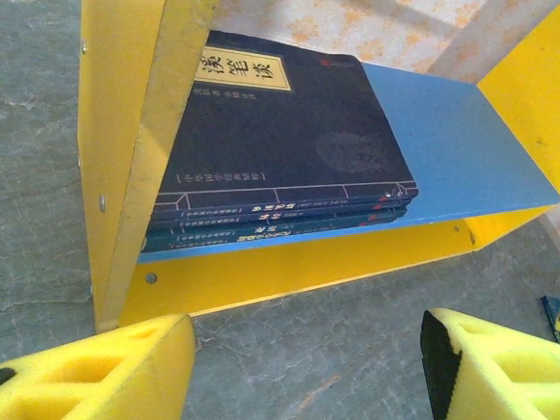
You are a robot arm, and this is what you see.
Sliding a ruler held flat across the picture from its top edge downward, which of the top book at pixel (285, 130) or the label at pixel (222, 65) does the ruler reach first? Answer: the label
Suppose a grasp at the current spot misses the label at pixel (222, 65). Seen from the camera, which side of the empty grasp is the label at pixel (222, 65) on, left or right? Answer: left
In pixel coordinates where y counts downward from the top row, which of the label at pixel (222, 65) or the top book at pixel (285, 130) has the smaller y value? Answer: the label
